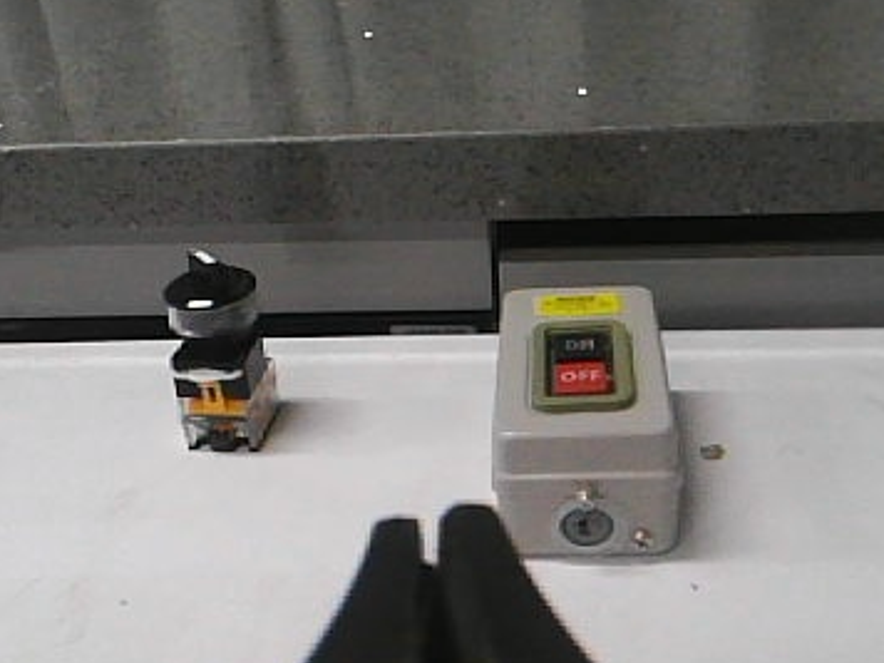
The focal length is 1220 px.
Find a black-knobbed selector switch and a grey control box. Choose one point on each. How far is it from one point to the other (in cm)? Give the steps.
Black-knobbed selector switch: at (212, 356), depth ≈ 45.1 cm
Grey control box: at (584, 418), depth ≈ 38.3 cm
Offset across the image ≈ 12.9 cm
Depth offset = 45.1 - 38.3 = 6.8 cm
Total distance = √(offset across the image² + depth offset²) = √(12.9² + 6.8²) = 14.6 cm
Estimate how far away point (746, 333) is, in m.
0.524
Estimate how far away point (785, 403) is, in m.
0.472
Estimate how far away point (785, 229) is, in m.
0.517
